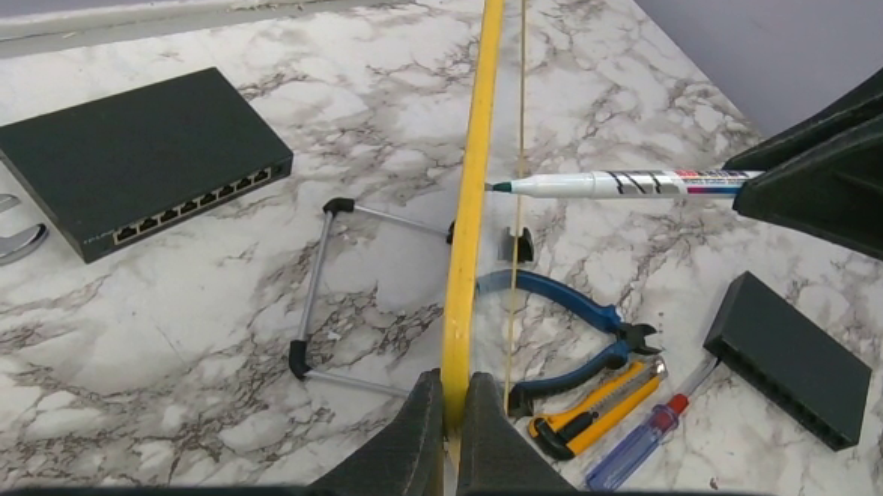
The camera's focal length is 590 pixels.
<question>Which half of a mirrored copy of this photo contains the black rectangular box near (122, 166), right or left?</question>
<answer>right</answer>
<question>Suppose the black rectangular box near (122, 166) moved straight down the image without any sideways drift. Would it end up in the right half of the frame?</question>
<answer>no</answer>
